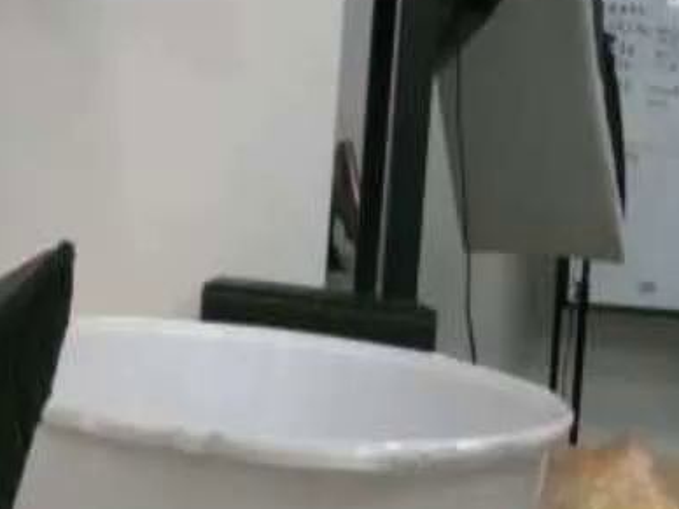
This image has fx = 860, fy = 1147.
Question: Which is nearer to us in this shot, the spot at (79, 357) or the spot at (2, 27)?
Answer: The spot at (79, 357).

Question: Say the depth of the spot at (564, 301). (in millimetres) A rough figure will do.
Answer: Roughly 2793 mm.

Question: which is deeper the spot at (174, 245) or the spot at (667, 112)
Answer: The spot at (667, 112).

